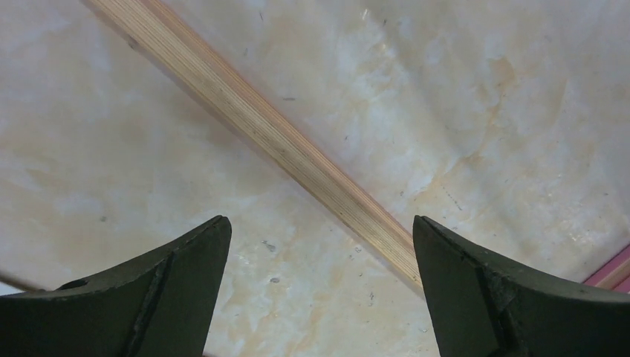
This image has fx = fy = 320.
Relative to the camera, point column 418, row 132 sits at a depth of 7.6 inches.
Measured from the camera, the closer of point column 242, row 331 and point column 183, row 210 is point column 183, row 210.
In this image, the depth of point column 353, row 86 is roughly 7.1 inches.
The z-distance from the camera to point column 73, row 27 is 6.1 inches.
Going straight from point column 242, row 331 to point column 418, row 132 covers 6.9 inches.
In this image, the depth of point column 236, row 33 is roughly 6.5 inches.
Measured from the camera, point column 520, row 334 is 2.7 inches away.
